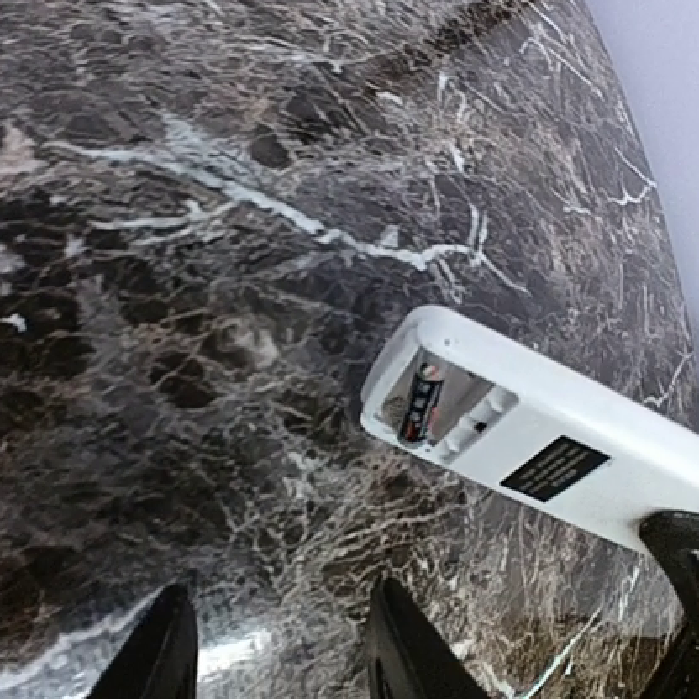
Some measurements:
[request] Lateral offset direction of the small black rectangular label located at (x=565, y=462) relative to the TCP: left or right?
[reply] That's right.
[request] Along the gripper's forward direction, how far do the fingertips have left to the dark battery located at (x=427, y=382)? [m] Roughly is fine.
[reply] It's 0.06 meters.
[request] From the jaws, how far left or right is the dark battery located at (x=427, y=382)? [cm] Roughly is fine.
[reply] I'd say 4 centimeters to the right.
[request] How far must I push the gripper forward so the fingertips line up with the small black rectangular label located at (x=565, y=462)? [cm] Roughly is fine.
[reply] Something like 5 centimeters.
